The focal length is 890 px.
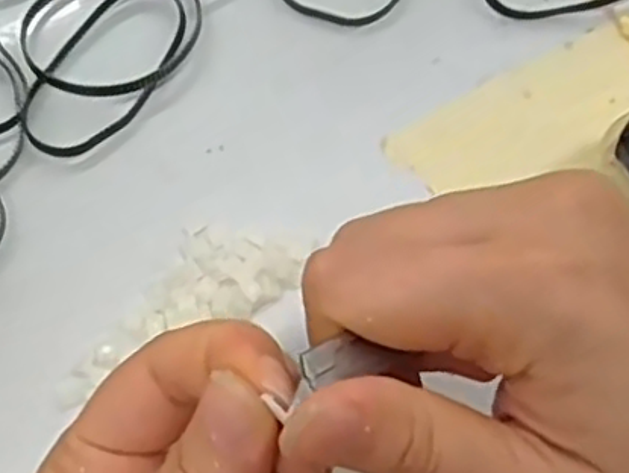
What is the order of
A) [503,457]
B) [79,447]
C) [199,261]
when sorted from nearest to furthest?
[503,457], [79,447], [199,261]

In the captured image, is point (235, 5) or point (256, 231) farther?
point (235, 5)

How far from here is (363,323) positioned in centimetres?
17.8

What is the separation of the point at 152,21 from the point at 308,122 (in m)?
0.066

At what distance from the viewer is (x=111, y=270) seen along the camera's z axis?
0.281 meters

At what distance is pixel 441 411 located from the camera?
0.174 metres

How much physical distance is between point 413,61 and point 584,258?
0.160 m

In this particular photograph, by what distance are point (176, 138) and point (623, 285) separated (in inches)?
6.61

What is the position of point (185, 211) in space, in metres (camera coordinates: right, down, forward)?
(-0.042, -0.008, 0.291)

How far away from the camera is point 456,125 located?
0.311m

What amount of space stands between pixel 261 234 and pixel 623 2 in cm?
16.0

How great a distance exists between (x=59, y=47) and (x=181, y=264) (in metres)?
0.091

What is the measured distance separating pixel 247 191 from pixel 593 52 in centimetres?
13.3

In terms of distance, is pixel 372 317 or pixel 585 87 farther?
pixel 585 87

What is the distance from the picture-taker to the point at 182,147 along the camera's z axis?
30.0 cm

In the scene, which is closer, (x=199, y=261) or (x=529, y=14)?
(x=199, y=261)

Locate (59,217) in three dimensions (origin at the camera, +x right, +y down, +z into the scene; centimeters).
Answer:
(-8.3, -0.6, 28.6)

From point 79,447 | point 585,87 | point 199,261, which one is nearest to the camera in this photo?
point 79,447

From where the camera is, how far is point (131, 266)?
0.282 metres

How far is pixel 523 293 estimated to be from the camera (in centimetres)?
17.1

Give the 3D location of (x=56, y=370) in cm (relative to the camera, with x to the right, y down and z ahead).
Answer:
(-7.9, 4.1, 26.9)

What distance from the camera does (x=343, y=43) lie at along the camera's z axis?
0.321 metres

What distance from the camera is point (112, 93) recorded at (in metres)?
0.302
